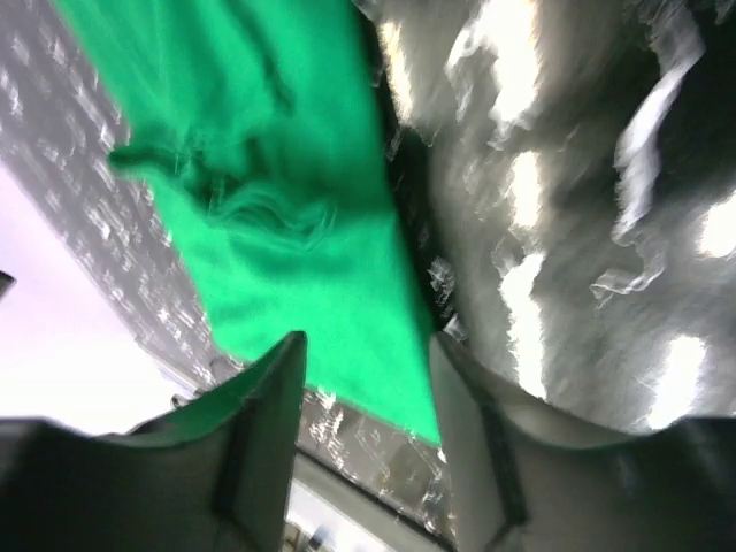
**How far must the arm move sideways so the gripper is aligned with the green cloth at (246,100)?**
Left by 5 cm

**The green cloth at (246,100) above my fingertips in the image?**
Yes

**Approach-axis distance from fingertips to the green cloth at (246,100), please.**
10 cm

